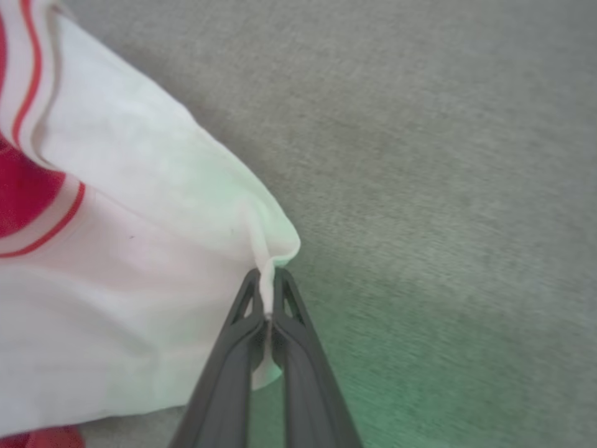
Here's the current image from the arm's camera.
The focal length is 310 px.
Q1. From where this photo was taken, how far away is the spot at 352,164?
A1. 4.9 inches from the camera.

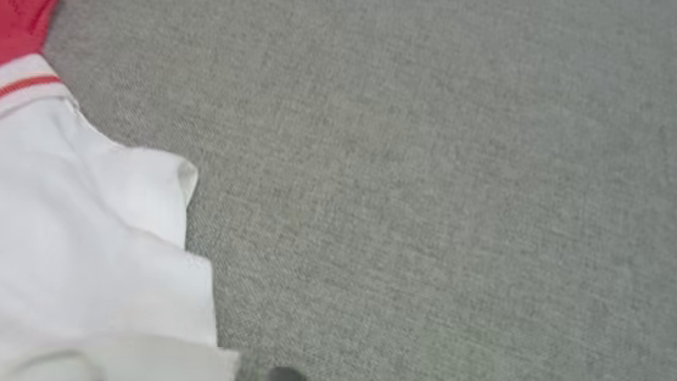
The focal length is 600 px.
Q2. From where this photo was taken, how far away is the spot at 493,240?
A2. 7.2 inches from the camera.

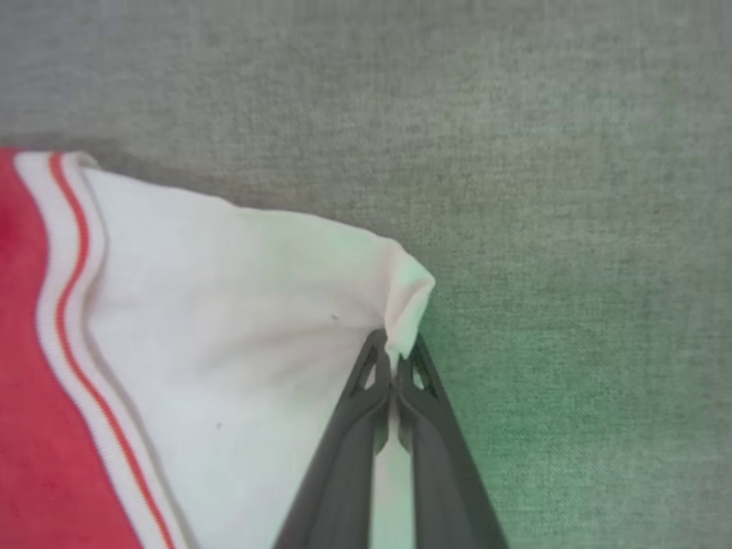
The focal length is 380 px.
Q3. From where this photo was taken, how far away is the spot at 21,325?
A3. 4.2 inches from the camera.

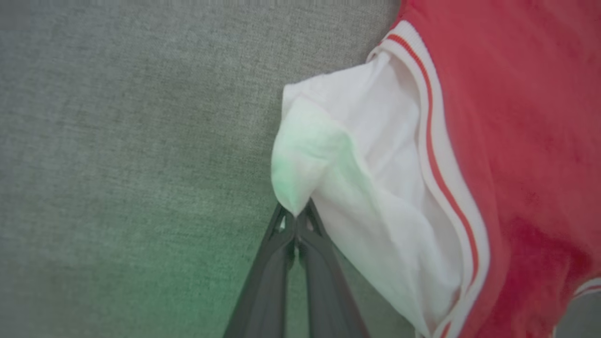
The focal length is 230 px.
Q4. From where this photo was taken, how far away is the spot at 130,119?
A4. 4.0 inches from the camera.

